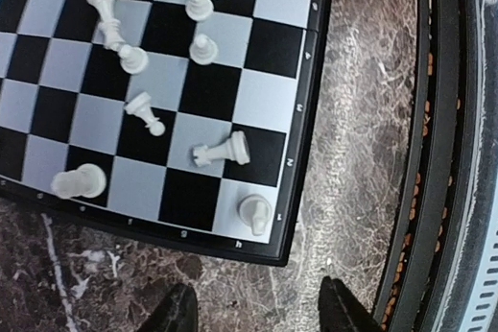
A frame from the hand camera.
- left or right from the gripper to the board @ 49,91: Left
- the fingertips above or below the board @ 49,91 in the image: Below
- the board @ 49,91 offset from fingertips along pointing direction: 10.7 cm
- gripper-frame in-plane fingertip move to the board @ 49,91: 12.8 cm left, then 3.2 cm up
